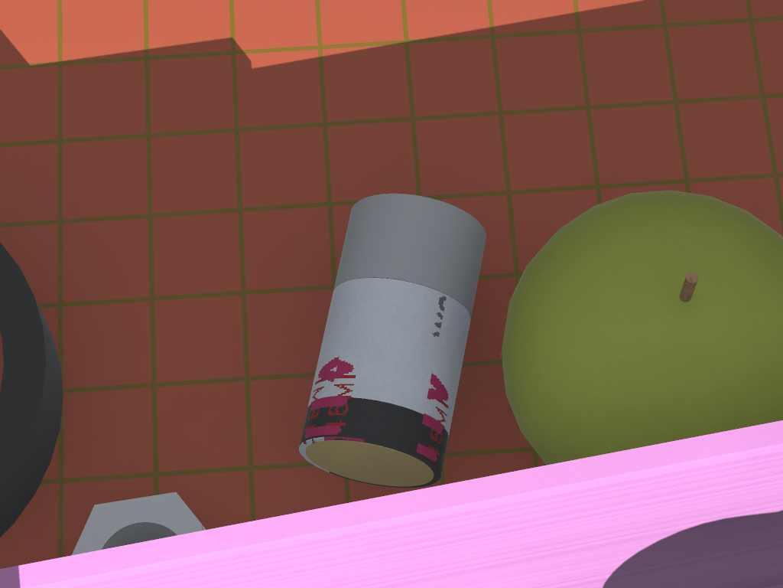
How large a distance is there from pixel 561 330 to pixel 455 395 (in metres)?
0.045

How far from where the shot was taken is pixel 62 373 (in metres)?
0.462

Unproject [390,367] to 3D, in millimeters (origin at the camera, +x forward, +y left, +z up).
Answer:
(427, 0, -16)

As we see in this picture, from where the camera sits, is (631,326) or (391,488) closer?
(631,326)

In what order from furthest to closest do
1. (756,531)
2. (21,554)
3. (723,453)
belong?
(21,554), (756,531), (723,453)

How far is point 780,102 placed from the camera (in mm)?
489

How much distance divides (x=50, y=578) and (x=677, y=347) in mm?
142

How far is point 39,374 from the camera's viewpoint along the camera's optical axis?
17.18 inches

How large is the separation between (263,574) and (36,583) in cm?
4.2

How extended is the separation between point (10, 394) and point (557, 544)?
0.460ft

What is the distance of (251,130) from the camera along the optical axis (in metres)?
0.487

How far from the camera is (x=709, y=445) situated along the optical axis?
329 millimetres

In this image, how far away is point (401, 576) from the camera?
36.3 cm

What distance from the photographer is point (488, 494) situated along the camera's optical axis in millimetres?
325

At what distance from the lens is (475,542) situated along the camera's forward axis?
1.147 feet

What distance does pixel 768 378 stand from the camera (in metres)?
0.396

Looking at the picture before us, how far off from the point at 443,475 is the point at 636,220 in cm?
8.3

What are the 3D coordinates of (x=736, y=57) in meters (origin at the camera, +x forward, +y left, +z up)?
(0.494, -0.089, 0.061)

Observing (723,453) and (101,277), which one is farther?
(101,277)

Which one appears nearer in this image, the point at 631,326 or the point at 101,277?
the point at 631,326

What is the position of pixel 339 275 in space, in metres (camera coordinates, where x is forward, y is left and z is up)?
(0.447, 0.012, 0.004)

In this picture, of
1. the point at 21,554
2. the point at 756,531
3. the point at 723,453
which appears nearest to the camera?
the point at 723,453

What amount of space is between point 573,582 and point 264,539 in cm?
9.5
